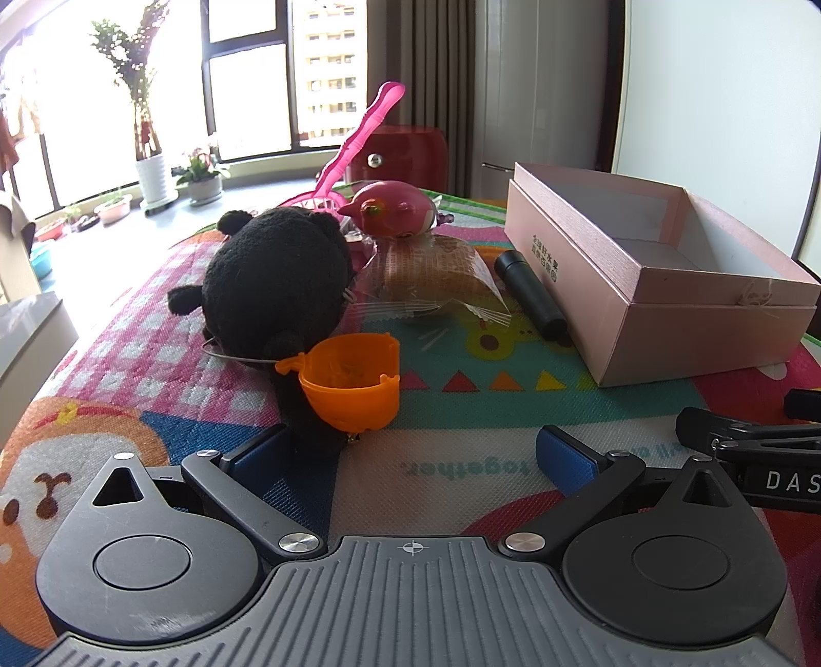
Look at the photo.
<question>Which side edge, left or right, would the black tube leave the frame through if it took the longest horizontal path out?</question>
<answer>left</answer>
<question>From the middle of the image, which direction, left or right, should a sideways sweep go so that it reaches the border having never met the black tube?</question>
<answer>left</answer>
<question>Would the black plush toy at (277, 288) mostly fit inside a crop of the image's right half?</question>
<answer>no</answer>
